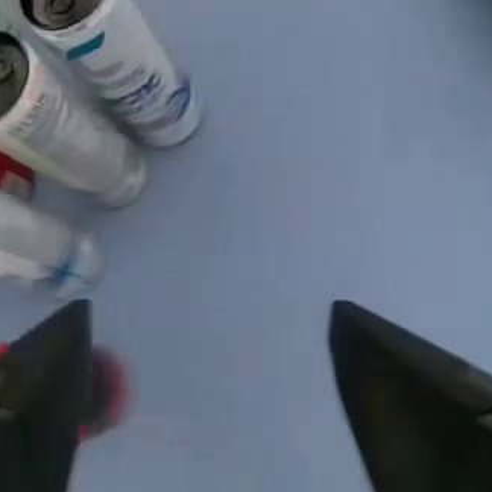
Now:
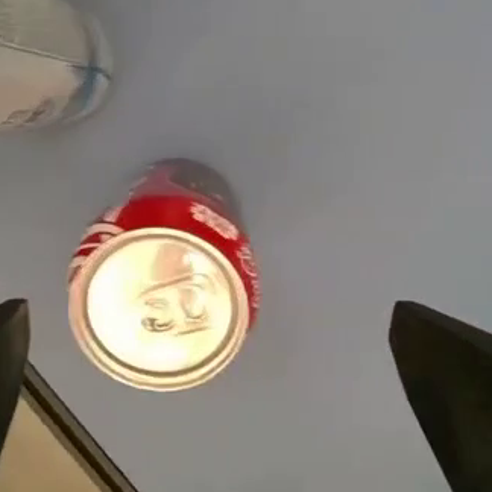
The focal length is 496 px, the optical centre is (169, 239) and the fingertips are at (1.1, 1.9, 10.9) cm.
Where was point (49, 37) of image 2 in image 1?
[21, 244]
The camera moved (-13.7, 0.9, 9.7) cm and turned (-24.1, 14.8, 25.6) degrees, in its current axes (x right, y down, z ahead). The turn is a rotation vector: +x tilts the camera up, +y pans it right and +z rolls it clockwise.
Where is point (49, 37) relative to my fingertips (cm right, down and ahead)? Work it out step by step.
In image 1: (21, 244)
Lens distortion: small
Corrected for the turn = (21, 244) rotated by (24.1, -14.8, -25.6) degrees = (-176, 129)
Shift in x = -176 - 49 = -225 px
Pixels from centre = -176 - 169 = -345 px
Depth = (focal length * move right - pixels from centre * move ahead) / shift = (496 * (-13.7) - (-345) * 9.7) / (-225) = (-6795.2 - (-3346.5)) / (-225) = -3448.7 / (-225) = 15.3 cm
Right of the camera = (x - centre x) * depth / focal length = (49 - 169) * 15.3 / 496 = -3.7 cm
Down from the camera = (y - centre y) * depth / focal length = (37 - 239) * 15.3 / 496 = -6.2 cm
From the fingertips = (right, down, depth) - fingertips = (-3.7, -6.2, 15.3) - (1.1, 1.9, 10.9) = (-4.8, -8.1, 4.4) cm
Between the fingers? no
